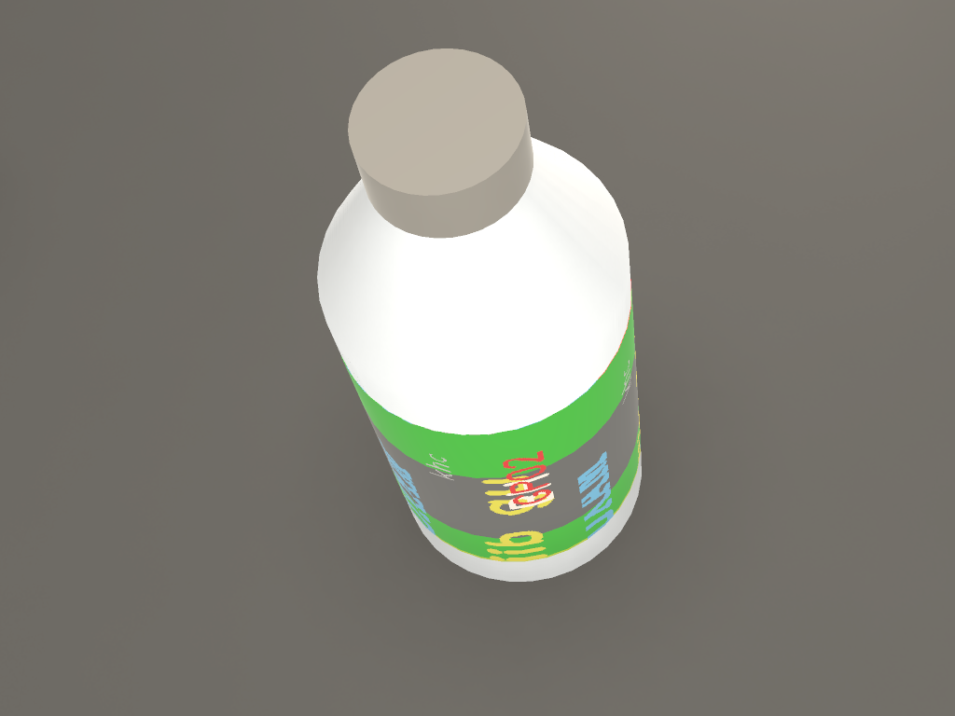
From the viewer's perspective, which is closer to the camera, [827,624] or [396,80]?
[396,80]

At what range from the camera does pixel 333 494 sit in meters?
0.375

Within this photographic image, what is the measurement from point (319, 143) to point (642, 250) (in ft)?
0.335

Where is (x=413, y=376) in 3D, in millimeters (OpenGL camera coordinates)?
(-12, -3, -267)

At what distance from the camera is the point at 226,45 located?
0.449 m

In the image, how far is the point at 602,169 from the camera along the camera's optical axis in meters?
0.411

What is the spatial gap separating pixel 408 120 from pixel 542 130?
0.598 ft

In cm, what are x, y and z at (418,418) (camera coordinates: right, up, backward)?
(-1.1, -1.2, -27.9)

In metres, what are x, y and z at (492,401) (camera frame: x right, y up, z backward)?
(0.003, -0.008, -0.267)

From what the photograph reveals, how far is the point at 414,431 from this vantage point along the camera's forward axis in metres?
0.286

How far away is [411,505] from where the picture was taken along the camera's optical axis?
347 millimetres

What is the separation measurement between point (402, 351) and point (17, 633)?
0.533 ft

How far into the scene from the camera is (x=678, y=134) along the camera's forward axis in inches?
16.25

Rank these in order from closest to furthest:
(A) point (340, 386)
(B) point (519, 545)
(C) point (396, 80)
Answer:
(C) point (396, 80) < (B) point (519, 545) < (A) point (340, 386)

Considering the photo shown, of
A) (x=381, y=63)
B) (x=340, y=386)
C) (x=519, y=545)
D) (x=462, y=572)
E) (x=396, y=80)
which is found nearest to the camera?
(x=396, y=80)

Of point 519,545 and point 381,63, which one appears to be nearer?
point 519,545

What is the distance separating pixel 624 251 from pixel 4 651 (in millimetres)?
197

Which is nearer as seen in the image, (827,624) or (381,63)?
(827,624)

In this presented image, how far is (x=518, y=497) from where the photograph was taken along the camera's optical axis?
309 millimetres

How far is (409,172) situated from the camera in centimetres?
23.7

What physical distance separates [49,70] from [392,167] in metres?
0.253

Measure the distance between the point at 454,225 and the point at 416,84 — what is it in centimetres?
2.5

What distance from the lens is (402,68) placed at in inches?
9.72
